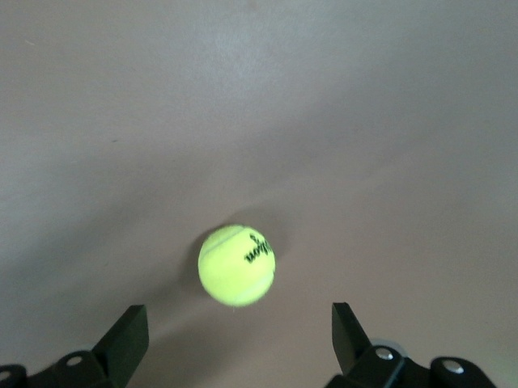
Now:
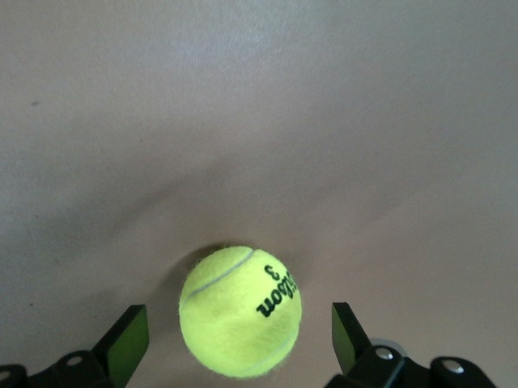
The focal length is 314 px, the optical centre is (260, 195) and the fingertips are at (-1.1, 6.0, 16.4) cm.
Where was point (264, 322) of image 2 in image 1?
[248, 266]
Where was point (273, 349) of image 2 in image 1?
[255, 282]
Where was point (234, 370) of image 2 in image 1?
[231, 296]
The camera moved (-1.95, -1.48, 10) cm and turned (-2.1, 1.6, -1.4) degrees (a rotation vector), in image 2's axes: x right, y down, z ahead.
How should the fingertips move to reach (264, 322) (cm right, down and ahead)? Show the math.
Same point in image 1: (248, 266)
Lens distortion: small
With the camera's turn undone = (248, 266) rotated by (2.1, -1.6, 1.4) degrees = (238, 254)
Shift in y = 254 − 322 = -68 px
Pixels from centre = 254 − 195 = 59 px
Depth = (focal length × move down − pixels from centre × move ahead) ÷ shift = (314 × (-1.48) − 59 × 10) ÷ (-68) = (-464.72 − 590) ÷ (-68) = -1054.72 ÷ (-68) = 15.5 cm
Right of the camera = (x − centre x) × depth ÷ focal length = (264 − 260) × 15.5 ÷ 314 = 0.2 cm
Down from the camera = (y − centre y) × depth ÷ focal length = (322 − 195) × 15.5 ÷ 314 = 6.3 cm
Offset = (right, down, depth) − fingertips = (0.2, 6.3, 15.5) − (-1.1, 6.0, 16.4) = (1.3, 0.3, -0.9) cm
Is that point where the fingertips would close? yes
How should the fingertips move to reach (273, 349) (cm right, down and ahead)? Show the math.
Same point in image 1: (255, 282)
Lens distortion: small
With the camera's turn undone = (255, 282) rotated by (2.1, -1.6, 1.4) degrees = (244, 270)
Shift in y = 270 − 349 = -79 px
Pixels from centre = 270 − 195 = 75 px
Depth = (focal length × move down − pixels from centre × move ahead) ÷ shift = (314 × (-1.48) − 75 × 10) ÷ (-79) = (-464.72 − 750) ÷ (-79) = -1214.72 ÷ (-79) = 15.4 cm
Right of the camera = (x − centre x) × depth ÷ focal length = (273 − 260) × 15.4 ÷ 314 = 0.6 cm
Down from the camera = (y − centre y) × depth ÷ focal length = (349 − 195) × 15.4 ÷ 314 = 7.6 cm
Offset = (right, down, depth) − fingertips = (0.6, 7.6, 15.4) − (-1.1, 6.0, 16.4) = (1.7, 1.6, -1.0) cm
Is that point where the fingertips would close? maybe
